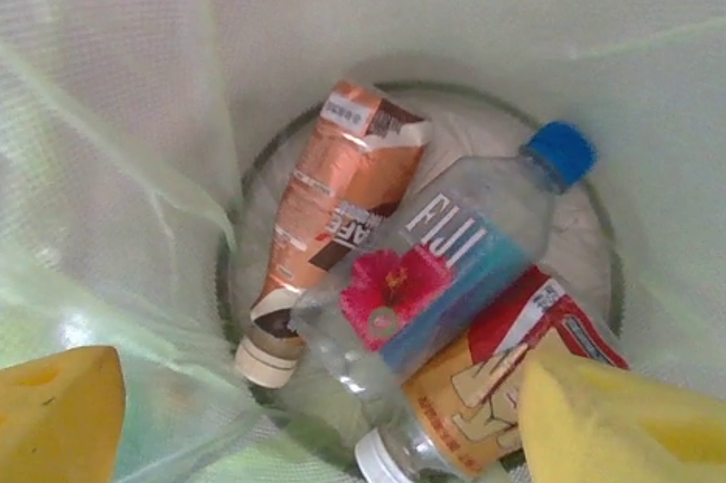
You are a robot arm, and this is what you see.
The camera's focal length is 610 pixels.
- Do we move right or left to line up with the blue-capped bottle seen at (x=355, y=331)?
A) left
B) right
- B) right
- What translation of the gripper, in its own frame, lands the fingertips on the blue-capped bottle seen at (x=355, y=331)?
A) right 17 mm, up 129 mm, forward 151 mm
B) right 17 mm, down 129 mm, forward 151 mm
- B) right 17 mm, down 129 mm, forward 151 mm
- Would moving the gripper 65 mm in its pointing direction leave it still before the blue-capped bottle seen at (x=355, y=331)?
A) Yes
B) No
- A) Yes
